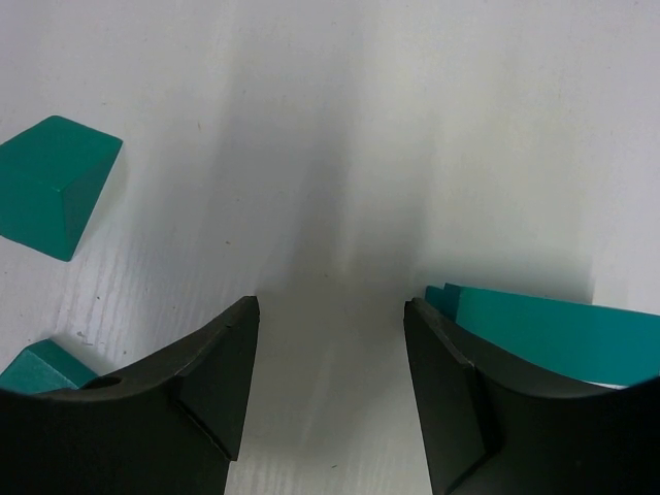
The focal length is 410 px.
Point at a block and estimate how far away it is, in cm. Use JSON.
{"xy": [56, 165], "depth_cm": 12.9}
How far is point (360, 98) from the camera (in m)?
0.16
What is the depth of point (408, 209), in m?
0.16
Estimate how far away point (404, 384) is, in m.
0.16
